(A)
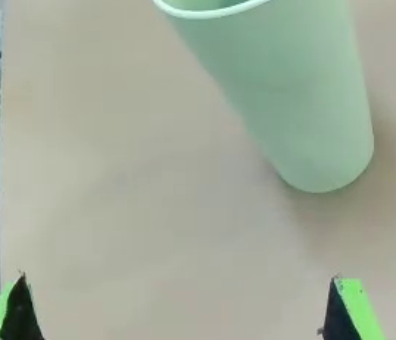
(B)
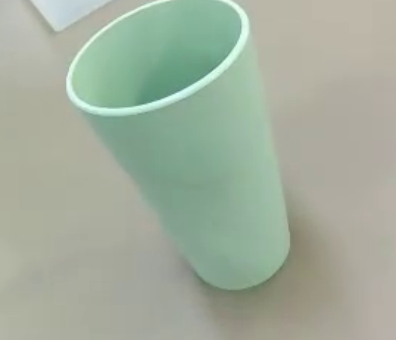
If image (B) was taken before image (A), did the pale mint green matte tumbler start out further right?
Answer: no
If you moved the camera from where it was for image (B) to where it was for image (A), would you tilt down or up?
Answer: down
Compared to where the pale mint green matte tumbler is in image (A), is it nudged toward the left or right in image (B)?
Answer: left
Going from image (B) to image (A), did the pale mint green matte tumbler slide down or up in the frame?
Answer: up
